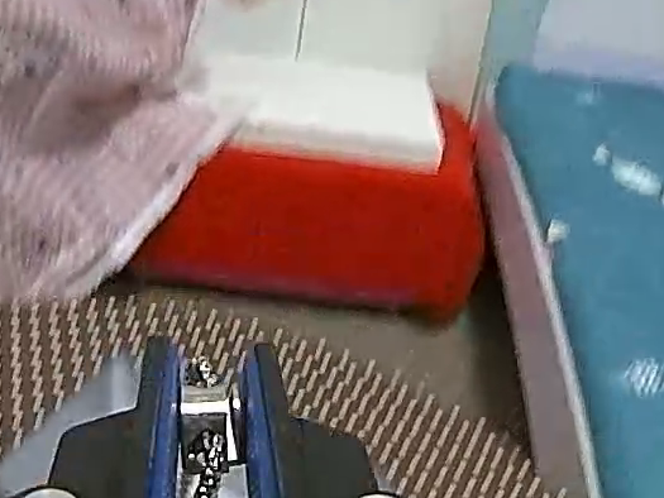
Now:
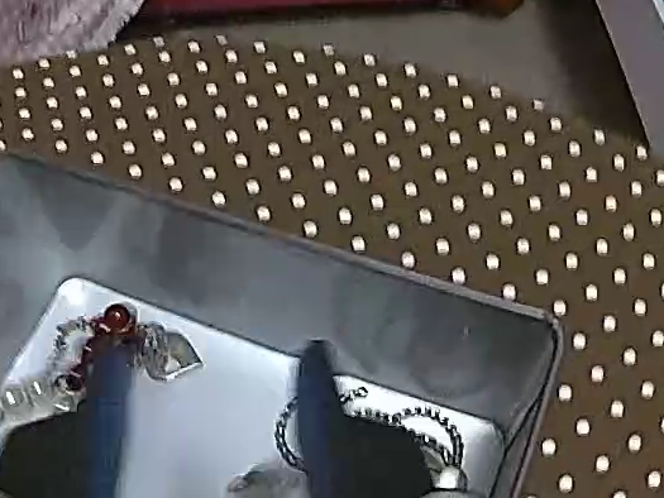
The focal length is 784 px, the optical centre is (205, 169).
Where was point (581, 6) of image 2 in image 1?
[499, 330]
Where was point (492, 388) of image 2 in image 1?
out of view
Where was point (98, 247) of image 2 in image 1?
hidden
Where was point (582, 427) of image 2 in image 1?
out of view
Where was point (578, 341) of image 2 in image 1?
out of view
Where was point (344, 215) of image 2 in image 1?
hidden
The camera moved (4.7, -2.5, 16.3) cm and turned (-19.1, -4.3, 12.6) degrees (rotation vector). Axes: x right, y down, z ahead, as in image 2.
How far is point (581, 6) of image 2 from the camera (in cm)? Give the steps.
Match in image 1: (499, 330)
Lens distortion: too large to triangulate
Depth by eye ≈ 124.6 cm
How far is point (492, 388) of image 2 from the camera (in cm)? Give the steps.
Match in image 1: out of view, so can't triangulate
Depth by eye ≈ 17.3 cm
